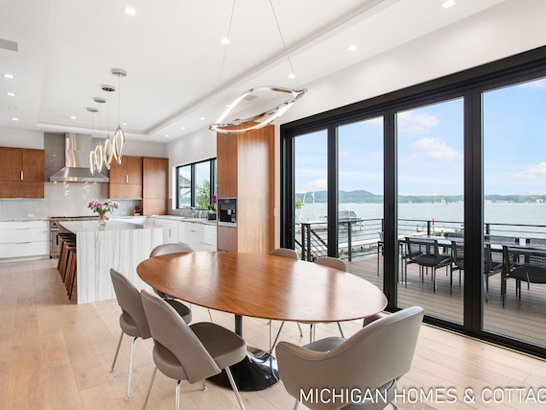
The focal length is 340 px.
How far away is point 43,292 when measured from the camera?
452 centimetres

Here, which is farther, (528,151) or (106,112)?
(106,112)

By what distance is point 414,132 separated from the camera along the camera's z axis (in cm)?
352

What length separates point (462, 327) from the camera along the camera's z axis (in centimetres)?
306

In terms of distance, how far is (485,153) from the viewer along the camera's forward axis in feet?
9.65

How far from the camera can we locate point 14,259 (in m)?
6.68

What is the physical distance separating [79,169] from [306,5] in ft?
22.0

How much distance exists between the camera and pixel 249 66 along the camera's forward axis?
4.12 metres

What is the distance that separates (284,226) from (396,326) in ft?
12.4

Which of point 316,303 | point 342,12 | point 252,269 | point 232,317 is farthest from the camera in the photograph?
point 232,317

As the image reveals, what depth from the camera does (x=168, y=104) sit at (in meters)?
5.76

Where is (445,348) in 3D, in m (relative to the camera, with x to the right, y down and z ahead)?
(1.43, 1.18, 2.79)

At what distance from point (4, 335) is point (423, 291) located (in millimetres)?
4192

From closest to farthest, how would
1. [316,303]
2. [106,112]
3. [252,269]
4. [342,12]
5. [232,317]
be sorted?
[316,303], [252,269], [342,12], [232,317], [106,112]

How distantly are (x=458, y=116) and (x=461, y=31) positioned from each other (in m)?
0.73

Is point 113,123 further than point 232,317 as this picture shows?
Yes

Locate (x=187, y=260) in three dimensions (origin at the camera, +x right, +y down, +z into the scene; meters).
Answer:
(-0.71, 0.46, 2.80)

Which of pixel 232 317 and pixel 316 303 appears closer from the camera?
pixel 316 303

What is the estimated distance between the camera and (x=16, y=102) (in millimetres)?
5049

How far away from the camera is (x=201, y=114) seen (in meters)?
6.06

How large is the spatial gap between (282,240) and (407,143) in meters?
2.30

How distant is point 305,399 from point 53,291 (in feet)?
14.8

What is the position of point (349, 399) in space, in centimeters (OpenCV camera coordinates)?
(29, 73, 127)
